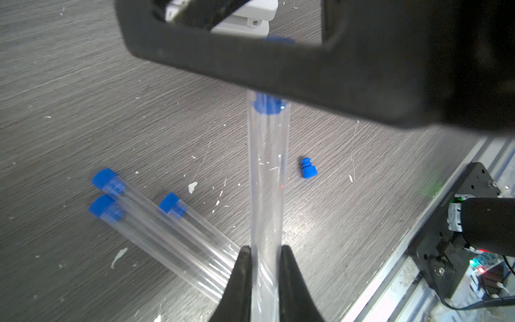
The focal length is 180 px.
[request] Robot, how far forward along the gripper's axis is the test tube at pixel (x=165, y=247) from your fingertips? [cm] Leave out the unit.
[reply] 4.5
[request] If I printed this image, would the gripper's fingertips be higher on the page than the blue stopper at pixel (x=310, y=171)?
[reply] no
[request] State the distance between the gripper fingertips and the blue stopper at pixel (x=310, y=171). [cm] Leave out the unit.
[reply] 12.4
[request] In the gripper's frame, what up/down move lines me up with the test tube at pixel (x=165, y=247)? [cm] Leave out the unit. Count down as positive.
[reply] 5.0
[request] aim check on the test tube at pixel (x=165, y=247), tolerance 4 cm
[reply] no
